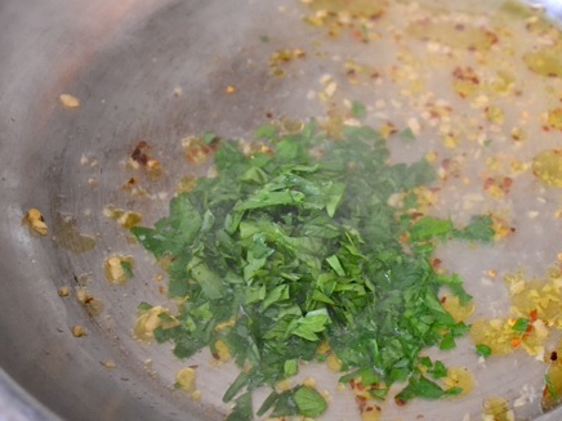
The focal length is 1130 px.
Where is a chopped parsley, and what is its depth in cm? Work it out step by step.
Position in the image: (310, 265)
Endpoints: (132, 229), (467, 299)
Span in pixels = √((467 − 132)² + (299 − 229)²) = 342 px
Real span ≈ 12.0 cm
Distance = focal length × real span / span in pixels = 1130 × 12.0 / 342 = 39.6 cm
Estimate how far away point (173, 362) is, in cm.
38.3
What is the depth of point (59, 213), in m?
0.415
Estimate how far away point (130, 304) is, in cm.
39.6
